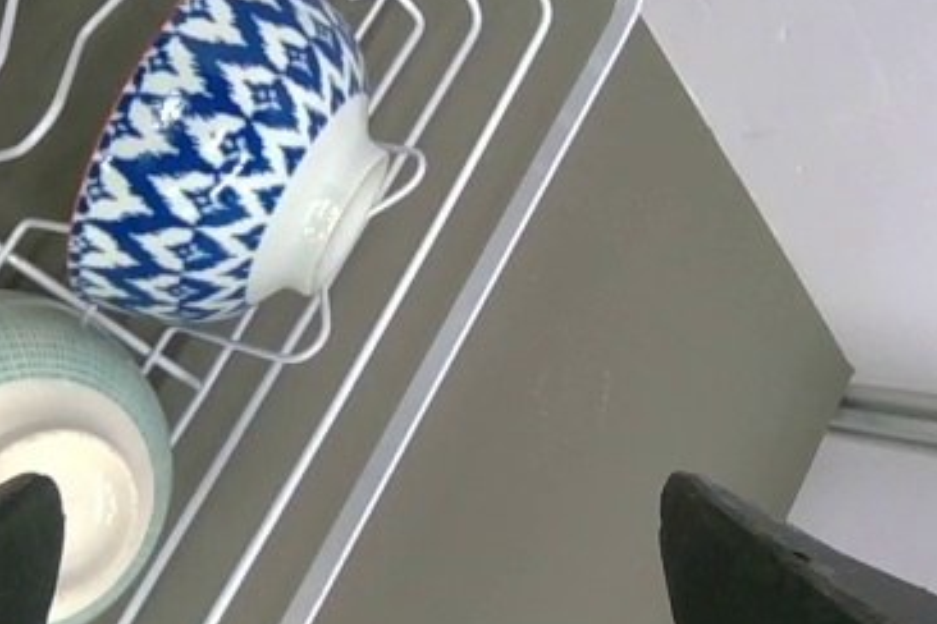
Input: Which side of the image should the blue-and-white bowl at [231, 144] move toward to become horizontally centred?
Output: Right
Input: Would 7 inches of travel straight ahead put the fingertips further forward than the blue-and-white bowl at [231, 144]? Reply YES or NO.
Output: YES
